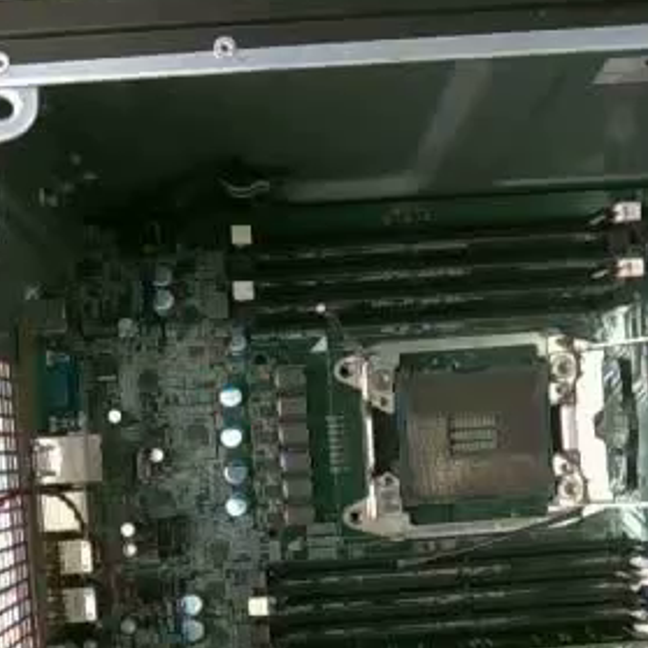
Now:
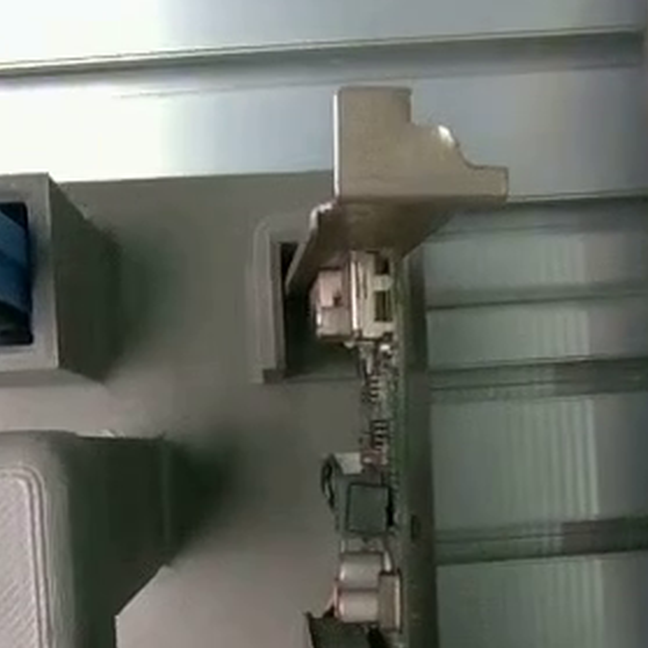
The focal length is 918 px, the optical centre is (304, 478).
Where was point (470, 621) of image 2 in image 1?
out of view
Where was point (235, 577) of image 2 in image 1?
out of view
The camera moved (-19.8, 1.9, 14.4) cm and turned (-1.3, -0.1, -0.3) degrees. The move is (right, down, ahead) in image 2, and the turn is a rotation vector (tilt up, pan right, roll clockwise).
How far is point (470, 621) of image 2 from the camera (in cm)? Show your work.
Same point in image 1: out of view, so can't triangulate
Estimated depth ~ 22.7 cm
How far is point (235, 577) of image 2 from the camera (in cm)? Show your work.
Same point in image 1: out of view, so can't triangulate
Estimated depth ~ 22.0 cm
